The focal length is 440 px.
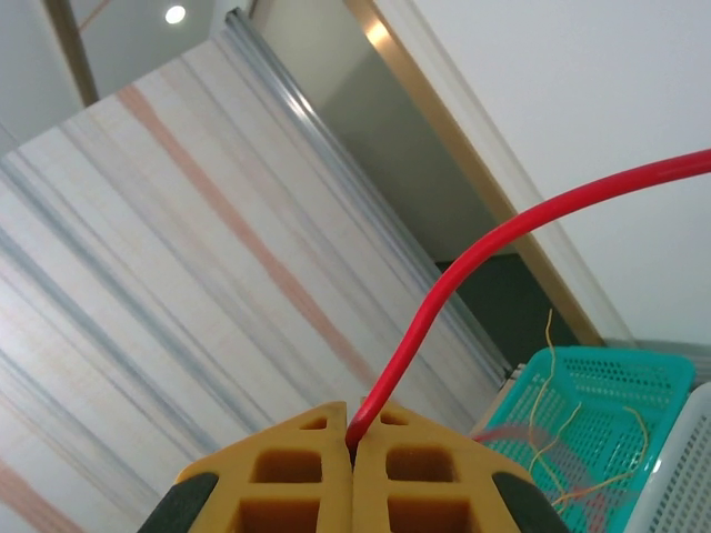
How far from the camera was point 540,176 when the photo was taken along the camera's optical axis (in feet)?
2.222

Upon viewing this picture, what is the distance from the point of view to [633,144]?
21.13 inches

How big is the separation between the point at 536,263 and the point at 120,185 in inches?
29.55

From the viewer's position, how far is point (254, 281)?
2.696 ft

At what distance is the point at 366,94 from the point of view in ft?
10.298

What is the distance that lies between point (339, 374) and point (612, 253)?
0.533 metres

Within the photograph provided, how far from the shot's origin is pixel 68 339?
0.692m

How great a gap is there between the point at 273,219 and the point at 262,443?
0.790 m

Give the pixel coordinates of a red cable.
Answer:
(389, 378)

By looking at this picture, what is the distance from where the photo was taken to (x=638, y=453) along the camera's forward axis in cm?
63.9

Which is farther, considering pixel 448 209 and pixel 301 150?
pixel 448 209

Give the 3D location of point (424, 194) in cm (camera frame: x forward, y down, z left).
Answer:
(341.4, -53.8, -56.2)

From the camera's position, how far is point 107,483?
704mm

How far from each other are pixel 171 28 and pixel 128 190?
2.997 m

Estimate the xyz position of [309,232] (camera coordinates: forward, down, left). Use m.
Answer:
(0.871, -0.062, 0.086)

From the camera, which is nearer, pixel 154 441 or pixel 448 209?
pixel 154 441

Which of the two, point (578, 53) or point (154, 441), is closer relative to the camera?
point (578, 53)

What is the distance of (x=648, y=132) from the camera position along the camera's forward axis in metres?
0.515
